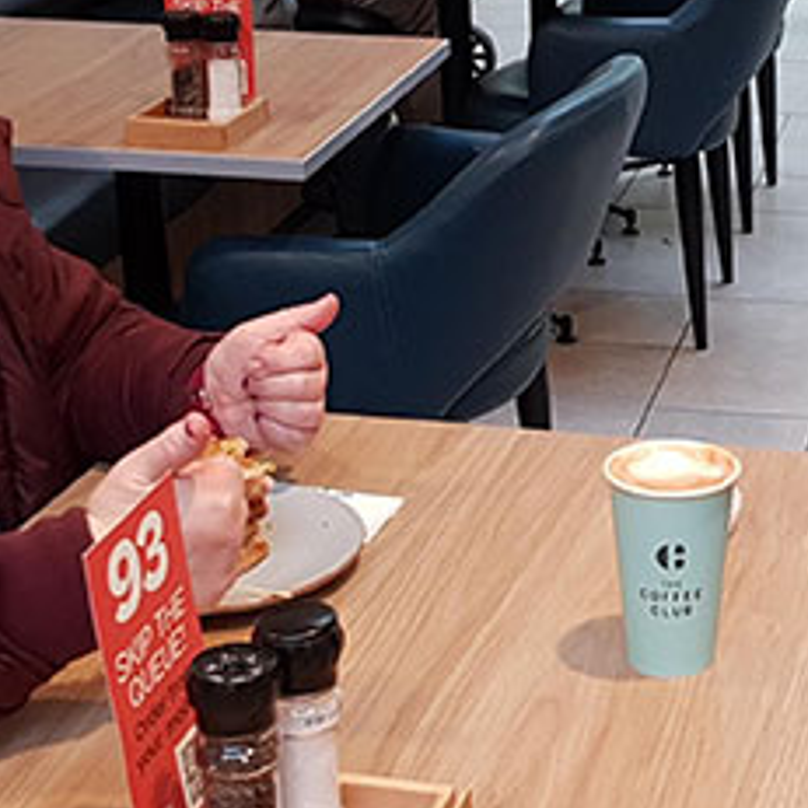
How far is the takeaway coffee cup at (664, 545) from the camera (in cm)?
146.8
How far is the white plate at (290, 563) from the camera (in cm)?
168.0
